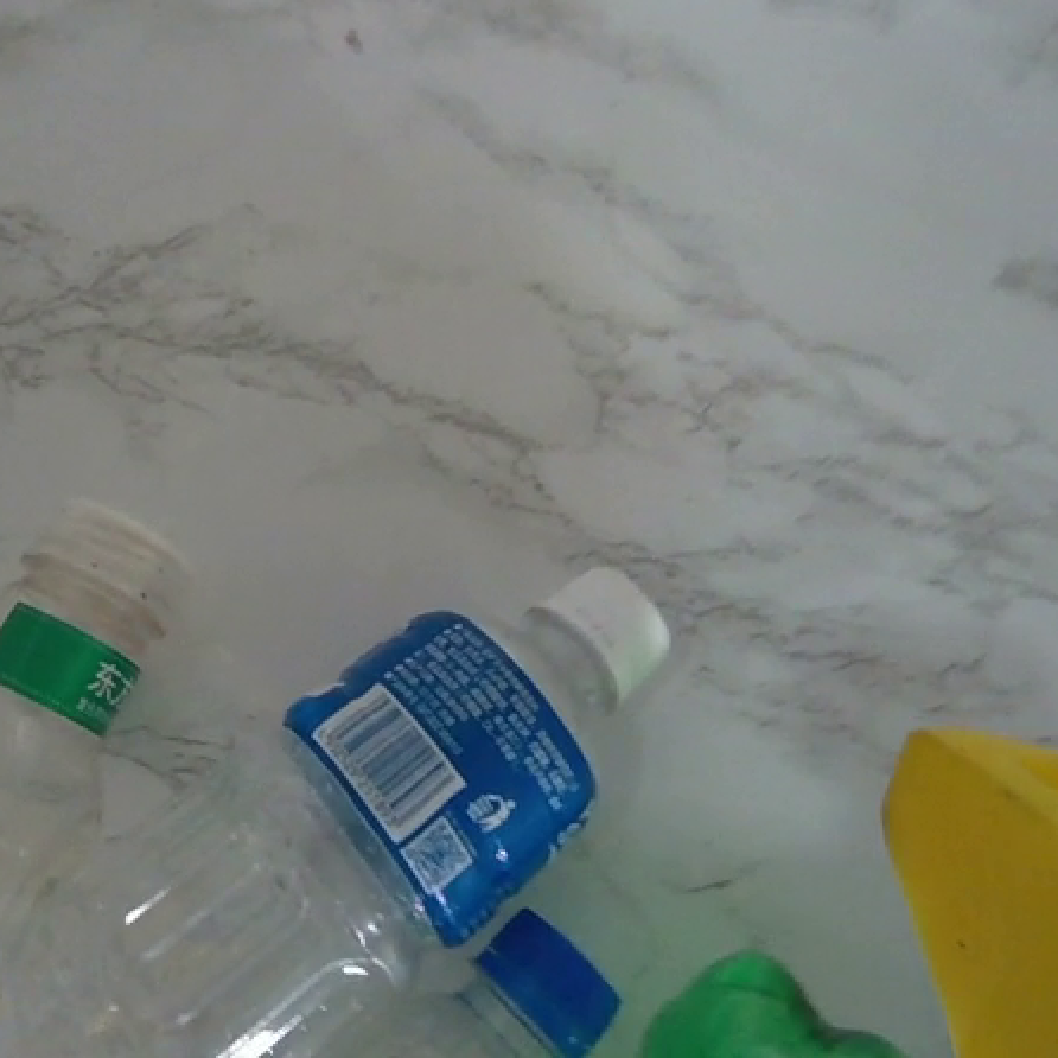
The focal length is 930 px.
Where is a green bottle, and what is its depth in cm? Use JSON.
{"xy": [760, 1016], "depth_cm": 19.3}
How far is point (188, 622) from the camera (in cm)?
25.8
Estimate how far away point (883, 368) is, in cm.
29.0
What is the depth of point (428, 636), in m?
0.210
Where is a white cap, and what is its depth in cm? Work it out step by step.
Position in the image: (606, 627)
Edge pixels: (570, 581), (656, 672)
Size in pixels = √((656 - 570)² + (672 - 581)²) = 125 px
True size ≈ 3.0 cm
Distance from the camera = focal length × true size / size in pixels = 930 × 3.0 / 125 = 22.3 cm
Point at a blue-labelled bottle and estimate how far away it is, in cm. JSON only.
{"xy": [451, 750], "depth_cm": 19.0}
